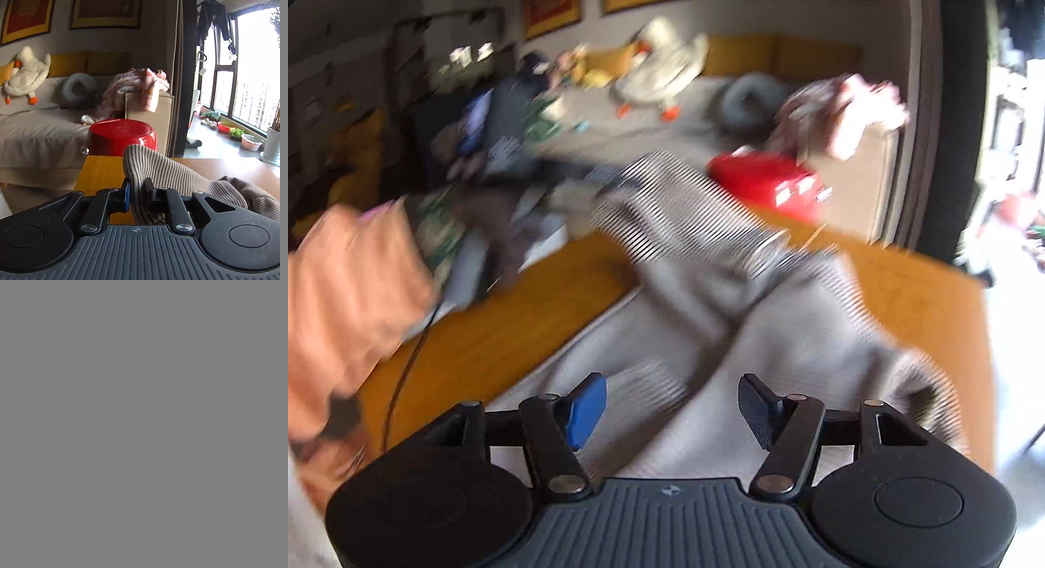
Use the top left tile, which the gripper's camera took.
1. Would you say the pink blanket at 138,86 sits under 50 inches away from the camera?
Yes
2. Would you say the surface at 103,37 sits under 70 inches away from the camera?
Yes
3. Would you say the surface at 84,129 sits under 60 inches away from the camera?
Yes
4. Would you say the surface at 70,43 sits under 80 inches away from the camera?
Yes
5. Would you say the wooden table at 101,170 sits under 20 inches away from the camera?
Yes
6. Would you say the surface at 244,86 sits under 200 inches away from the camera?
Yes
